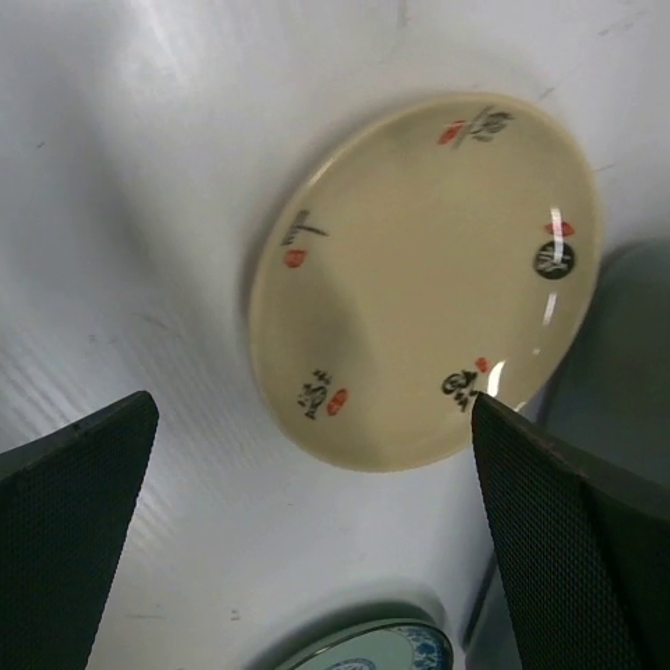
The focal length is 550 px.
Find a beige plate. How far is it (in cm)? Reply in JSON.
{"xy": [426, 278], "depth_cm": 21.5}
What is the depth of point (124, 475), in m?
0.125
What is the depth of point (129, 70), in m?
0.147
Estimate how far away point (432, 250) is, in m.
0.209
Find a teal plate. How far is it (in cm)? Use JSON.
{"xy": [392, 642], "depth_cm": 32.4}
